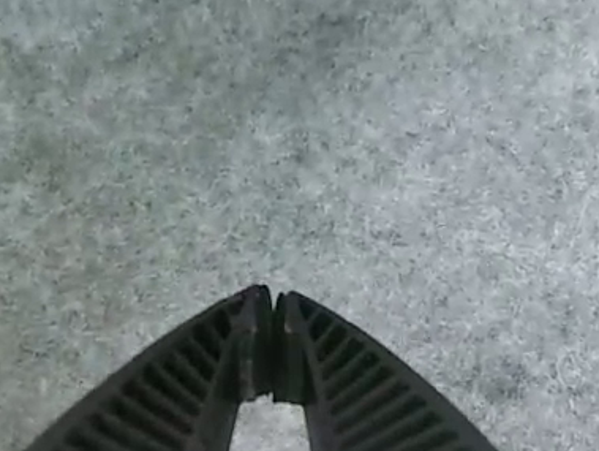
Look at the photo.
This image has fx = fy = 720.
- the grey tabletop at column 280, row 8 camera range: 166 millimetres.
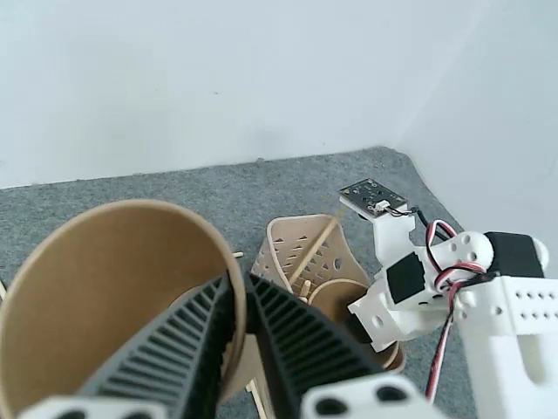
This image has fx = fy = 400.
- the surface at column 555, row 198 camera range: 638 millimetres.
